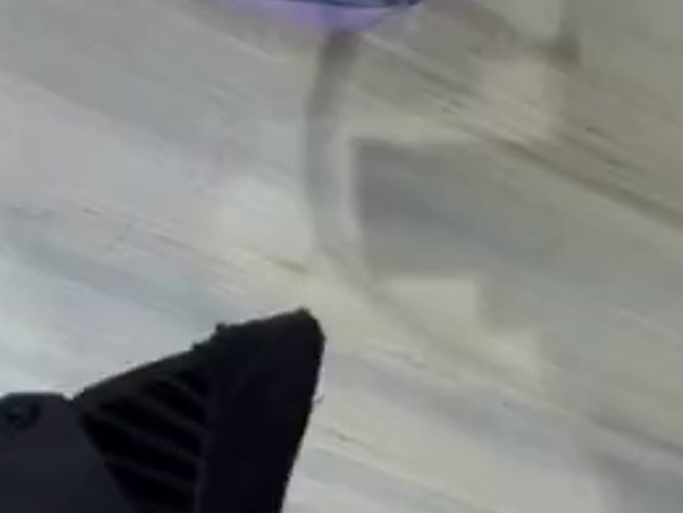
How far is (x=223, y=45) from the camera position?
0.361 m

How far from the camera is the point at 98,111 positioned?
0.376 metres

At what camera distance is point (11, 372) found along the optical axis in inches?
16.39

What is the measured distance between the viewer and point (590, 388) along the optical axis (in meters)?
0.380

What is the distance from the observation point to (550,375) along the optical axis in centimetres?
38.1

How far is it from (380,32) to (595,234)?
4.32 inches

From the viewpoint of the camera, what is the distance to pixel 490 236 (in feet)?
1.203

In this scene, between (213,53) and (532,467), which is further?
(532,467)

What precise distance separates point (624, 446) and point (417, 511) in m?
0.093

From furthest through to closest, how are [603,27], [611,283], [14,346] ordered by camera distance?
[14,346] > [611,283] > [603,27]

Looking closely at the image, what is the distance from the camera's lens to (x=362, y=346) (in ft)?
1.278

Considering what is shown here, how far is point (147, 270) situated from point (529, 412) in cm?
16.1

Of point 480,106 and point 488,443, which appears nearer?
point 480,106

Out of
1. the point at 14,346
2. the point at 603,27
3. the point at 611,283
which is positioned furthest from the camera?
the point at 14,346

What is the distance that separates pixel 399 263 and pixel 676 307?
111mm

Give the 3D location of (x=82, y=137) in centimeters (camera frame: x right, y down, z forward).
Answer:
(-9.3, -4.4, 38.0)

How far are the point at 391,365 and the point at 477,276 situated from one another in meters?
0.052

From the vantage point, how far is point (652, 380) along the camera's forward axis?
374 mm

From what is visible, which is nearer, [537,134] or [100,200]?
[537,134]

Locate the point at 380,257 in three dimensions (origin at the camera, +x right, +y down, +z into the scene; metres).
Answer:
(0.016, 0.001, 0.377)

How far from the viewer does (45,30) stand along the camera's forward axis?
0.370 metres

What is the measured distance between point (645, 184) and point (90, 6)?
0.688 ft

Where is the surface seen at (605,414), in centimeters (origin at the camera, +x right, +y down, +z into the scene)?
(10.8, 6.6, 38.2)
